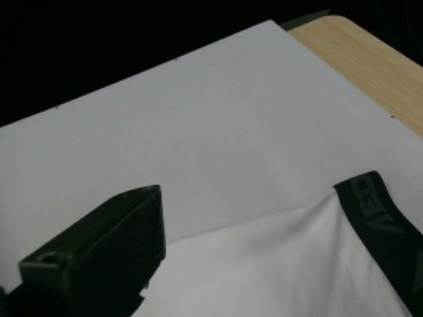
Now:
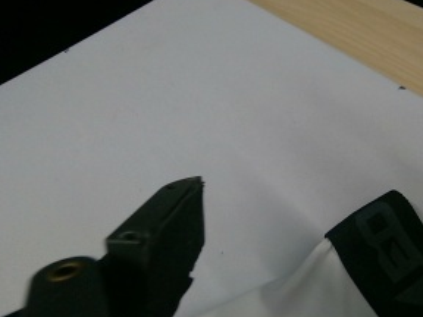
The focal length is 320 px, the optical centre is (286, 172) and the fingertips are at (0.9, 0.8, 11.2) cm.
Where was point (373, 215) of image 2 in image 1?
[361, 180]
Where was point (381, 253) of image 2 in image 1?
[361, 201]
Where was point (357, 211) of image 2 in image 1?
[353, 177]
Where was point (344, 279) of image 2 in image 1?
[339, 211]
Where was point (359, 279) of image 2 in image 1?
[347, 212]
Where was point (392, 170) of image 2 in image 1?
[376, 162]
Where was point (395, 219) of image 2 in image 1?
[372, 185]
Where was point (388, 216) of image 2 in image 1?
[368, 182]
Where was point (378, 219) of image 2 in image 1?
[363, 183]
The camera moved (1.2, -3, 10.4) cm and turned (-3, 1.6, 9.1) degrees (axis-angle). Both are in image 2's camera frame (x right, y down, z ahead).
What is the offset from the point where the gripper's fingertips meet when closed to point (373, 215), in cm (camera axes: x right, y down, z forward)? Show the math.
Match in image 1: (361, 180)
Lens distortion: small
Without the rotation = (361, 180) rotated by (3, -1.6, -9.1) degrees = (351, 152)
Parallax in y = 152 - 215 = -63 px
Pixels from centre = 152 - 172 = -20 px
Depth = (focal length * move down - pixels from centre * move ahead) / parallax = (320 * (-3) - (-20) * 10.4) / (-63) = (-960 - (-208)) / (-63) = -752 / (-63) = 11.9 cm
Right of the camera = (x - centre x) * depth / focal length = (373 - 286) * 11.9 / 320 = 3.2 cm
Down from the camera = (y - centre y) * depth / focal length = (215 - 172) * 11.9 / 320 = 1.6 cm
Offset = (right, down, depth) - fingertips = (3.2, 1.6, 11.9) - (0.9, 0.8, 11.2) = (2.3, 0.8, 0.7) cm
Between the fingers? maybe
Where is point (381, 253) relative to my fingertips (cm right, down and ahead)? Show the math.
Match in image 1: (361, 201)
Lens distortion: small
Without the rotation = (361, 201) rotated by (3, -1.6, -9.1) degrees = (354, 173)
Parallax in y = 173 - 253 = -80 px
Pixels from centre = 173 - 172 = 1 px
Depth = (focal length * move down - pixels from centre * move ahead) / parallax = (320 * (-3) - 1 * 10.4) / (-80) = (-960 - 10.4) / (-80) = -970.4 / (-80) = 12.1 cm
Right of the camera = (x - centre x) * depth / focal length = (381 - 286) * 12.1 / 320 = 3.6 cm
Down from the camera = (y - centre y) * depth / focal length = (253 - 172) * 12.1 / 320 = 3.1 cm
Offset = (right, down, depth) - fingertips = (3.6, 3.1, 12.1) - (0.9, 0.8, 11.2) = (2.7, 2.3, 0.9) cm
Between the fingers? no
